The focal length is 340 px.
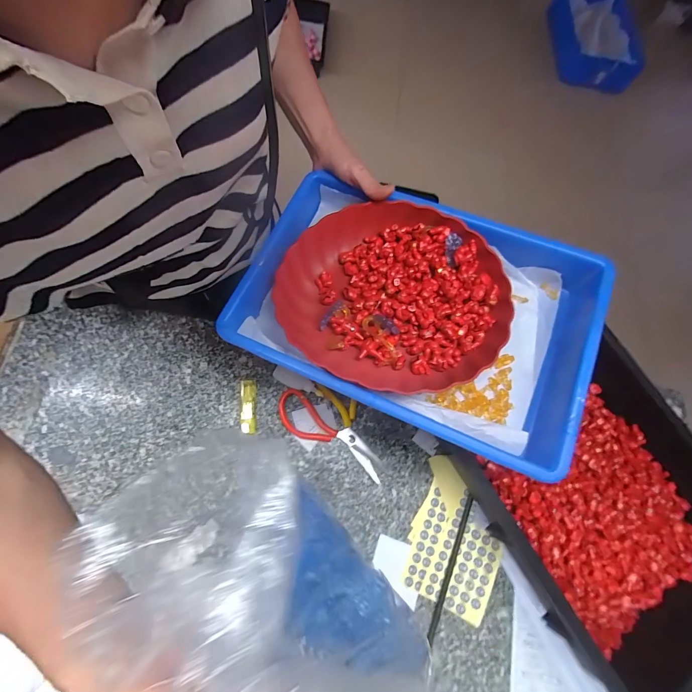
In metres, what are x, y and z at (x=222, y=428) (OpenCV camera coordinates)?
(-0.180, 0.119, 0.493)

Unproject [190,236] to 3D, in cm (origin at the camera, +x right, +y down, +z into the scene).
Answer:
(-14.8, -10.5, 32.4)

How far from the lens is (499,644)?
0.46 metres

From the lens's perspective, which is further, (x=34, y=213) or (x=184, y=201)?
(x=184, y=201)

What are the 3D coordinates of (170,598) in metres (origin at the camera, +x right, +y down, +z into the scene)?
(-0.104, 0.150, 0.202)

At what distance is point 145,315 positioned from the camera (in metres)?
0.53

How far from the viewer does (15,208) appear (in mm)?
194

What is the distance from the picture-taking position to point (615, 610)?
456mm

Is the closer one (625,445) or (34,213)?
(34,213)

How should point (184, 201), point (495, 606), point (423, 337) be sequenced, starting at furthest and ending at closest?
1. point (495, 606)
2. point (423, 337)
3. point (184, 201)

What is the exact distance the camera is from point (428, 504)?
50.0 centimetres

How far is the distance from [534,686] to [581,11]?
278.6cm

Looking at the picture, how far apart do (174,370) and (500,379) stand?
1.476 feet

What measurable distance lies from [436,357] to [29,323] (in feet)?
1.90

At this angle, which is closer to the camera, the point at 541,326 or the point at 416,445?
the point at 541,326

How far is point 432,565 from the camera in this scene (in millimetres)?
475

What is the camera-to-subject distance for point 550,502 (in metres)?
0.47

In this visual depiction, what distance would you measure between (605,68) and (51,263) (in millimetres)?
2559

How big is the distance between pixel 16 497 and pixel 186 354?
29.2 centimetres

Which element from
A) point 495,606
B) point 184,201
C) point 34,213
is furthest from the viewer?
point 495,606

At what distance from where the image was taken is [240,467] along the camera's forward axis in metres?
0.48

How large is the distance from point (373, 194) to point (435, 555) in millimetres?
489

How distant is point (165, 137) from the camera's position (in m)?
0.21
